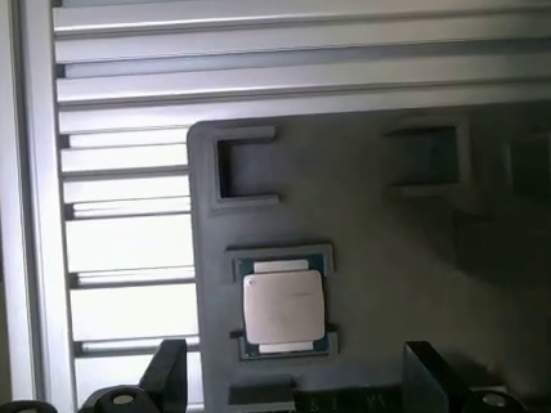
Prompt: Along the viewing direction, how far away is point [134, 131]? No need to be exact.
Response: 28 cm

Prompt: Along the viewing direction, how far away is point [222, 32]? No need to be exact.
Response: 28 cm

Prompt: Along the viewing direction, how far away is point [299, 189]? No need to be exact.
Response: 28 cm

